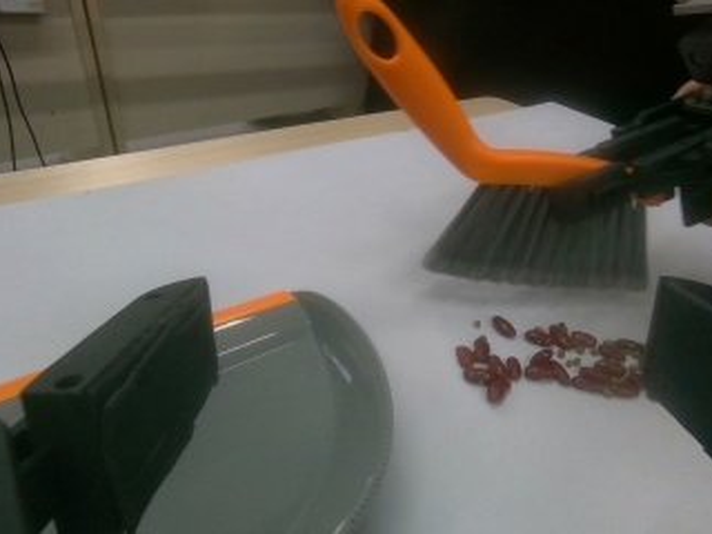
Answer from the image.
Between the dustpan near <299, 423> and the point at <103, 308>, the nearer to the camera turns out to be the dustpan near <299, 423>.
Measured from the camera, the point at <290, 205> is 14.3 inches away.
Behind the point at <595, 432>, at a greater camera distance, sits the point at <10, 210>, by 4.1 inches.
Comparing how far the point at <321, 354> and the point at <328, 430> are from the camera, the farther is the point at <321, 354>.
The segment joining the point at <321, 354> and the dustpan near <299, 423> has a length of 1.6 inches.
